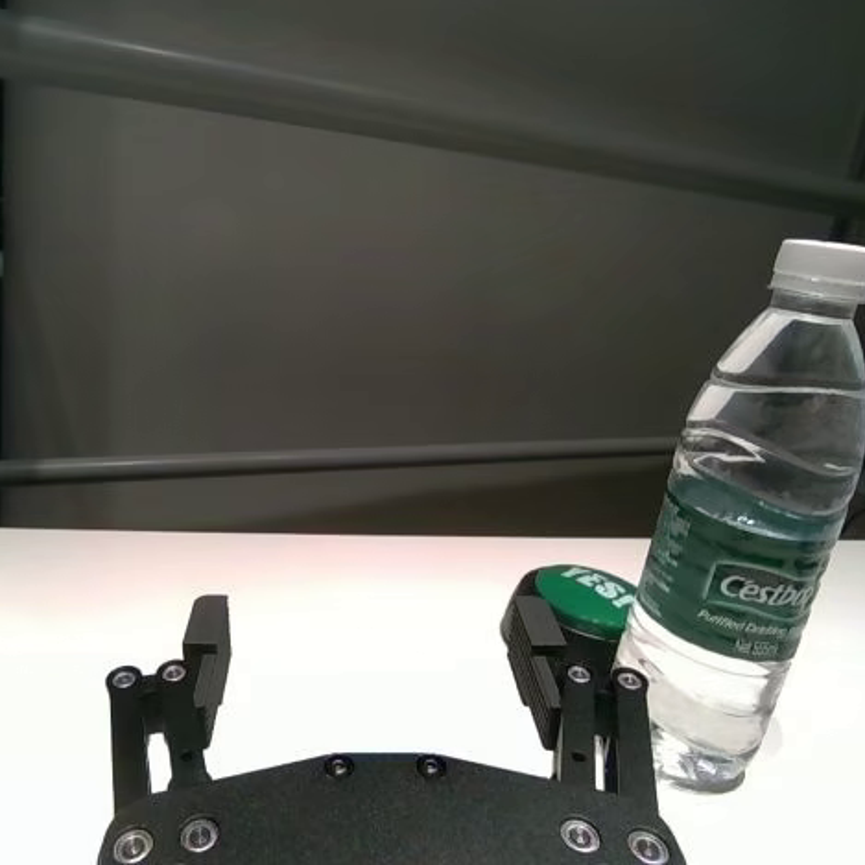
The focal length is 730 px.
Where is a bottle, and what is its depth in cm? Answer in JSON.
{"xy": [768, 460], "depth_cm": 25.5}
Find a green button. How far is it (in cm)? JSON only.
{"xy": [591, 602], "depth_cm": 35.9}
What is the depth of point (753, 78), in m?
0.956
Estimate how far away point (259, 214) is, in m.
0.796
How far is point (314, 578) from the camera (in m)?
0.422
